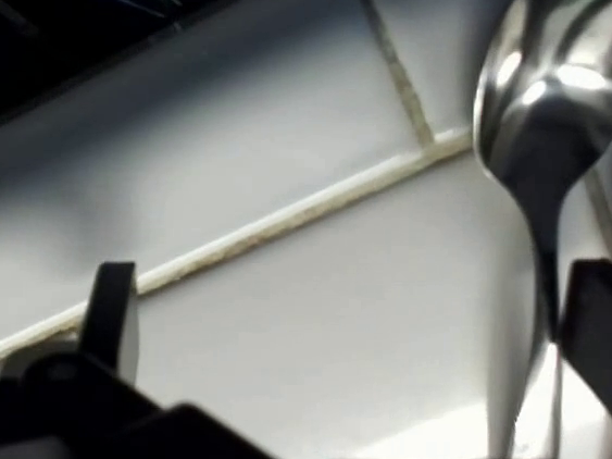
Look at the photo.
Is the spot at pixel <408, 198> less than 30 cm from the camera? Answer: yes
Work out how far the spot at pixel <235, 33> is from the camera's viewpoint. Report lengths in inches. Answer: 6.1 in
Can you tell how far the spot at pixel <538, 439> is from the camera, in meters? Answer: 0.199 m
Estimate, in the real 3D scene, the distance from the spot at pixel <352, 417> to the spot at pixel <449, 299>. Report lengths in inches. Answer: 1.5 in
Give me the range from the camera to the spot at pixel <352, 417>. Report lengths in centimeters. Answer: 19.1 cm
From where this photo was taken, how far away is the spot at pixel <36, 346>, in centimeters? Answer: 17.1 cm
